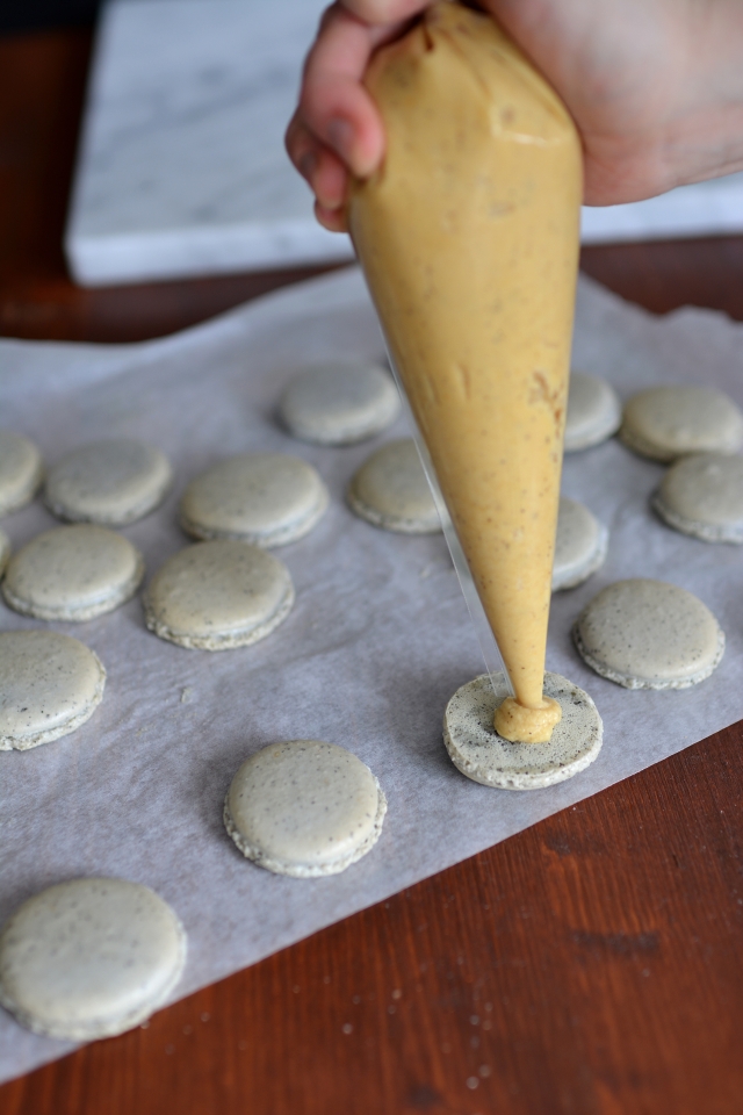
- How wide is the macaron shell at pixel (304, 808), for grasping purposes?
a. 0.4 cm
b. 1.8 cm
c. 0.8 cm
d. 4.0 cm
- d.
